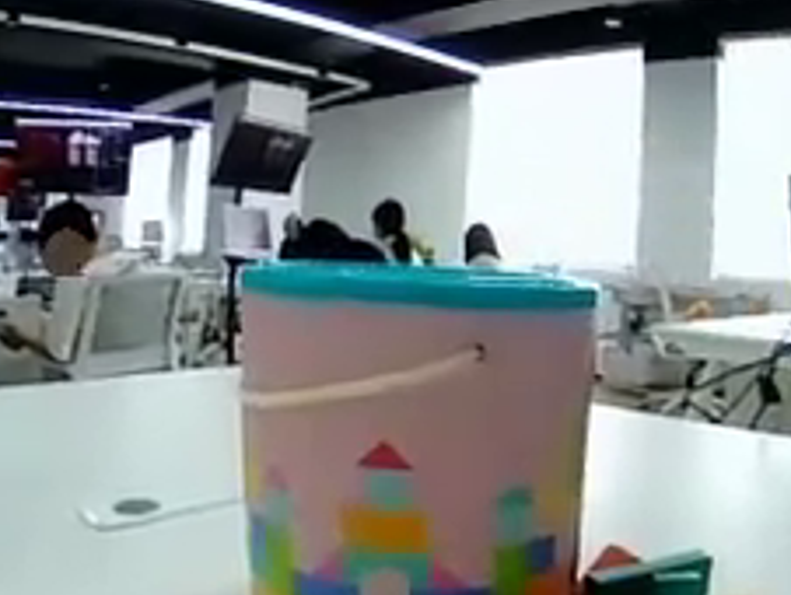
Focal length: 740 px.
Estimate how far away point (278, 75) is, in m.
6.10
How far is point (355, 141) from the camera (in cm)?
647.9
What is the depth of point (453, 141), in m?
5.96
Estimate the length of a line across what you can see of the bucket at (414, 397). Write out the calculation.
Real size ≈ 17.3 cm
Edges: (246, 474), (582, 474)
Size in pixels = 582 - 246 = 336 px
